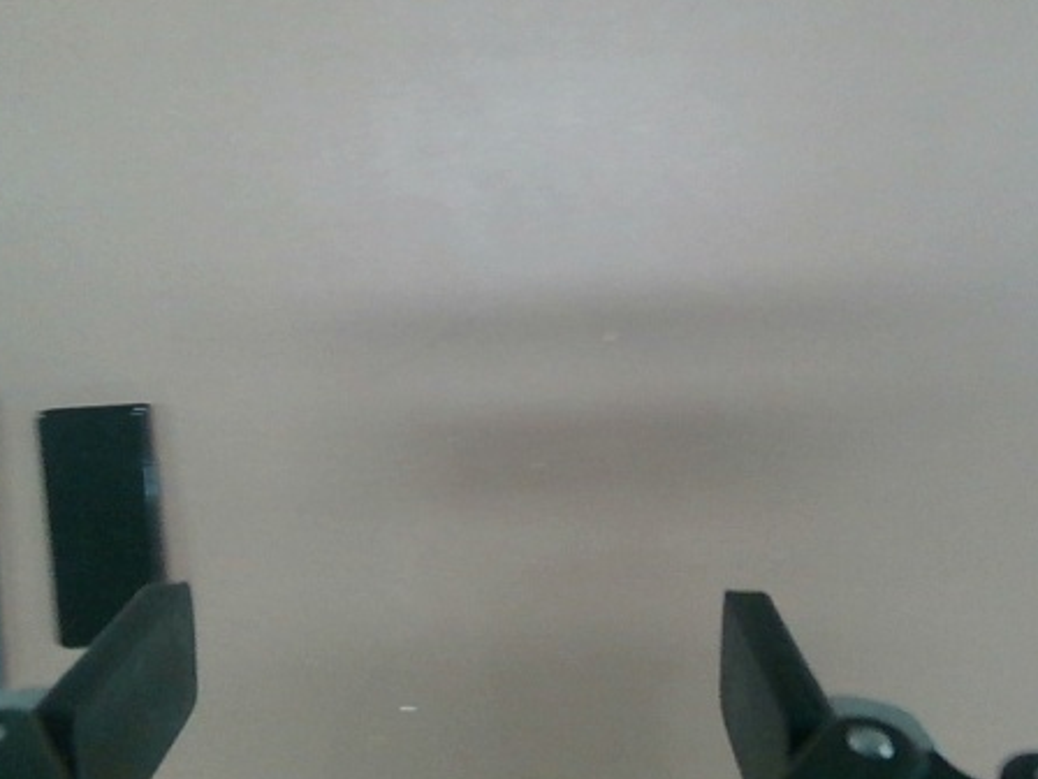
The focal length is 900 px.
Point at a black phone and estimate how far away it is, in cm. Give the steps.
Location: (100, 483)
Opposite edges: (50, 529), (161, 518)
Apparent size = √((161 − 50)² + (529 − 518)²) = 112 px
Physical size ≈ 7.4 cm
Distance from the camera = focal length × physical size ÷ apparent size = 900 × 7.4 ÷ 112 = 59.5 cm
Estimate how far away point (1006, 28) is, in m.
0.538
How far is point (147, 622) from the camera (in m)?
0.134
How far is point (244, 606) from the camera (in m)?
0.581
